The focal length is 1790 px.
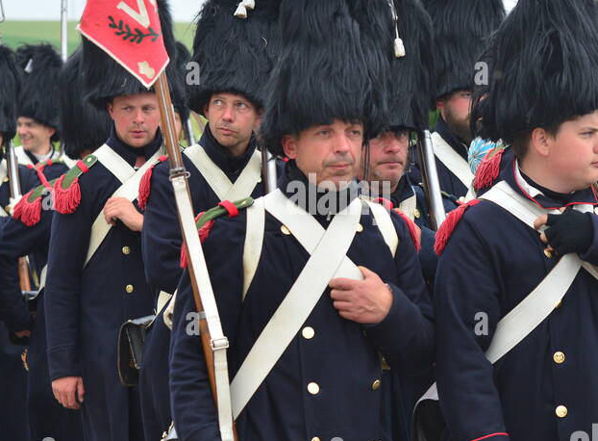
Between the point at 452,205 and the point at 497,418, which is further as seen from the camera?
the point at 452,205

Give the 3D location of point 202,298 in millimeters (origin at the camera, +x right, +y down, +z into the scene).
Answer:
(-260, 209, 4821)

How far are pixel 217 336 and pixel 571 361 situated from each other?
3.28 feet

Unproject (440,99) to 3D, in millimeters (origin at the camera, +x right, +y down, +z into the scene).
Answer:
(608, -517, 7652)

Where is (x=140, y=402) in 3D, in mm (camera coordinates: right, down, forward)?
(-629, 721, 7112)

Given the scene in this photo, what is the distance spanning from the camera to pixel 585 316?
499cm

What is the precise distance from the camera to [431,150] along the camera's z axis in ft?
21.7

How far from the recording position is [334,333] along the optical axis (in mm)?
4890

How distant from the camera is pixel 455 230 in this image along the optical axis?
5.05m

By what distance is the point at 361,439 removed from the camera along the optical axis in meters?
4.89

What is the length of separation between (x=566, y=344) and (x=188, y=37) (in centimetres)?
395

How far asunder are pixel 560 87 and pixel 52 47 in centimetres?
720

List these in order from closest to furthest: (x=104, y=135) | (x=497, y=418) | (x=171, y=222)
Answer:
(x=497, y=418)
(x=171, y=222)
(x=104, y=135)

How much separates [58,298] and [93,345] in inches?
9.7

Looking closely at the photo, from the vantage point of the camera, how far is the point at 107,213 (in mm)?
7376

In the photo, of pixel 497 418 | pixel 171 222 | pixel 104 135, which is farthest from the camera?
pixel 104 135

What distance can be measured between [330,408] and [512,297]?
600 mm

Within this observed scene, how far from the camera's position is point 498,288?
4.95m

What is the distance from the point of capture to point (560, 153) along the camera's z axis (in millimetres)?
5007

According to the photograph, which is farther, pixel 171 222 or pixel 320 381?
pixel 171 222

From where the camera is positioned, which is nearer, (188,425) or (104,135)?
(188,425)

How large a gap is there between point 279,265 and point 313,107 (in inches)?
17.6

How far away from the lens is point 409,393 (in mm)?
5573
